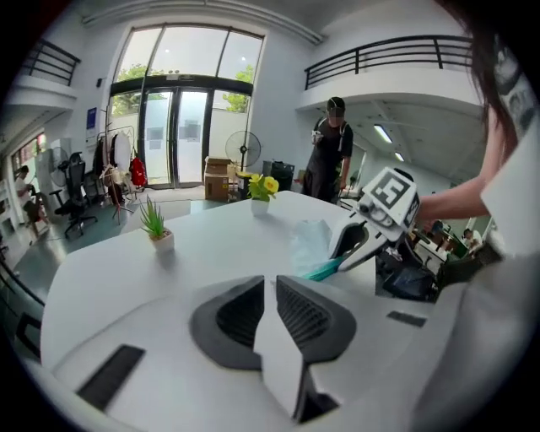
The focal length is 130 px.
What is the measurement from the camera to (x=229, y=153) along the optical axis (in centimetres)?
267.5

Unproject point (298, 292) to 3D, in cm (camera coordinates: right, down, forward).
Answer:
(1.8, 5.0, 7.3)

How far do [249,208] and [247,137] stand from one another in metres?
2.803

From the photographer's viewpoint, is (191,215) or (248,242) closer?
(248,242)

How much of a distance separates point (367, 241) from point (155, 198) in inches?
126.27

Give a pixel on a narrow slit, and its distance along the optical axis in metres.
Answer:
(271,283), 0.233 metres

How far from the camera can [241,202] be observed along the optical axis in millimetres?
595

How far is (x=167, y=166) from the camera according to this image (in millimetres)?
2420

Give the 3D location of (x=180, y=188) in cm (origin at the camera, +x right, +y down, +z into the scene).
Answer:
(-224.1, -63.8, 273.6)

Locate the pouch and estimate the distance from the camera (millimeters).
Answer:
(310, 244), 365 millimeters

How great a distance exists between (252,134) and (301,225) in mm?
2940

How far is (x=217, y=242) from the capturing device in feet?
1.046

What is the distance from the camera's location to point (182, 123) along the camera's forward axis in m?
2.153

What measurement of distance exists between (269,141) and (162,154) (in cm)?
261.7

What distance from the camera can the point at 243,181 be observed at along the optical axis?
2.556m

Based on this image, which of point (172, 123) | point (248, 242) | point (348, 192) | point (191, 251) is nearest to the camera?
point (191, 251)

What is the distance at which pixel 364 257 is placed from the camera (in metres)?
0.177

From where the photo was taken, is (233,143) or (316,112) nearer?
(233,143)

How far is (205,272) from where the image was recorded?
0.751ft

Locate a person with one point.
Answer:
[330, 152]
